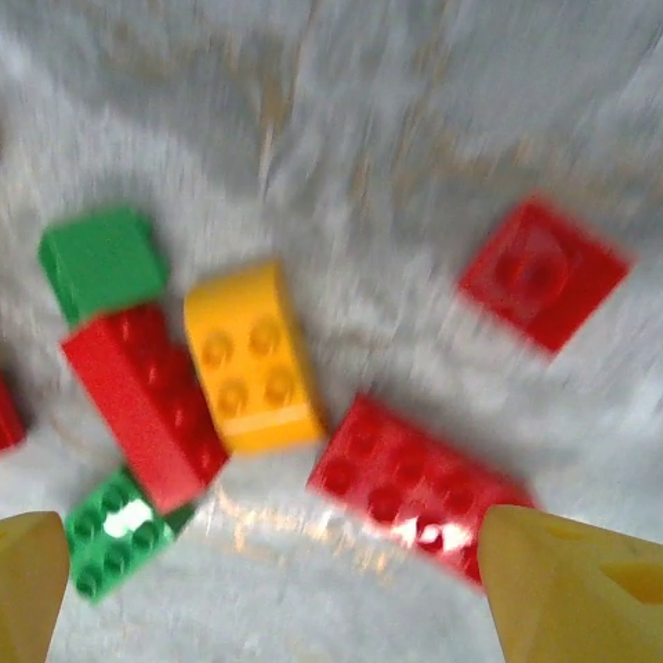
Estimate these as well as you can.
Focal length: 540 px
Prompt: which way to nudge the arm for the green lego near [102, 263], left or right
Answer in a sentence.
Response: Relative to the end effector, the green lego near [102, 263] falls on the left.

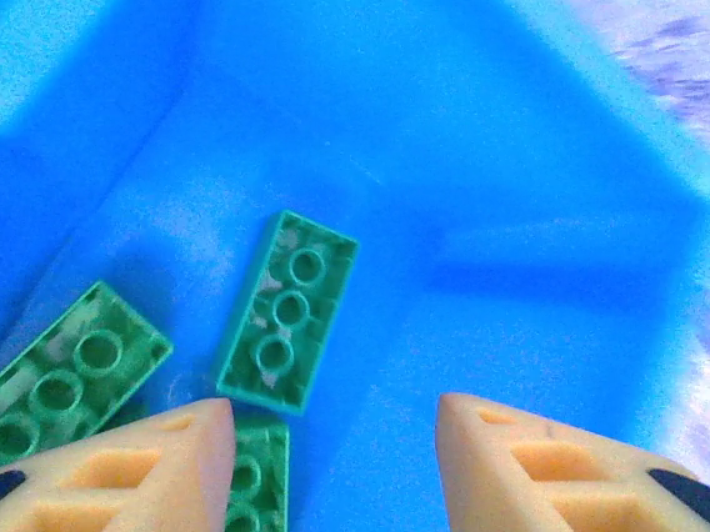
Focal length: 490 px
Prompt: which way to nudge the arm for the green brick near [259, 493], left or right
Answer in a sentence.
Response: Relative to the end effector, the green brick near [259, 493] falls on the left.

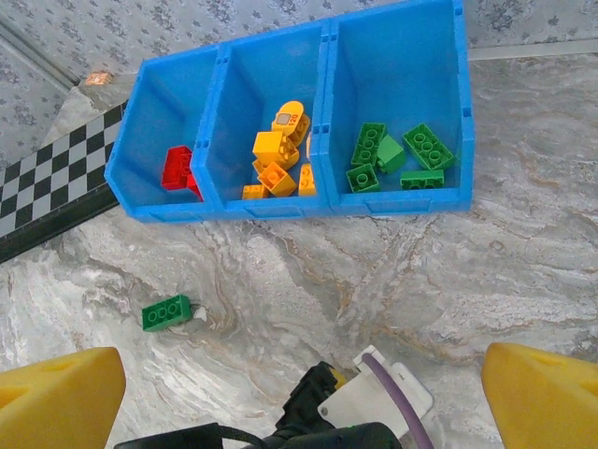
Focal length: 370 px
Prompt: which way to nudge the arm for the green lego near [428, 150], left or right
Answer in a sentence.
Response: Relative to the end effector, the green lego near [428, 150] falls on the right.

